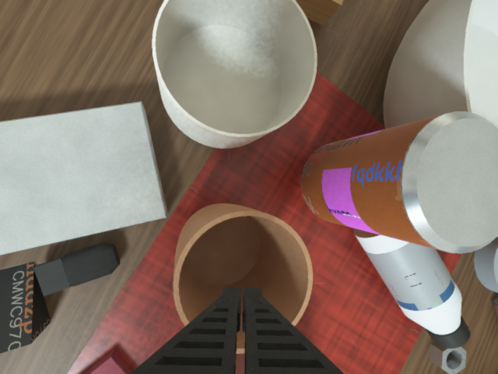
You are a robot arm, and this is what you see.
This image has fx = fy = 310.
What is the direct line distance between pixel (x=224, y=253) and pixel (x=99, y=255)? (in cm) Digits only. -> 8.6
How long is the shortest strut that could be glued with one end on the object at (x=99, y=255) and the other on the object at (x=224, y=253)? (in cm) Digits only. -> 4.0
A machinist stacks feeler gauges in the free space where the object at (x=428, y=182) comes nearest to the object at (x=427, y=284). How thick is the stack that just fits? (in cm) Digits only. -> 0.6
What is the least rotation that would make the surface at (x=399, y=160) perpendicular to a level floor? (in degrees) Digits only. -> 1
